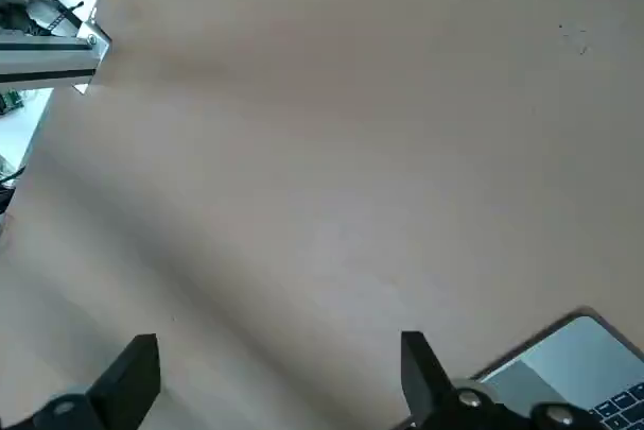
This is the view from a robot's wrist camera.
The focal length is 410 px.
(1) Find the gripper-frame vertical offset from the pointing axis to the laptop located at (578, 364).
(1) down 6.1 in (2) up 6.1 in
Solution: 1
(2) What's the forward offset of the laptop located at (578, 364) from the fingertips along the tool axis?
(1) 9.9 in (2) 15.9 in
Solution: 1
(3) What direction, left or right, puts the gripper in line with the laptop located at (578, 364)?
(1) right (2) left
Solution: 1
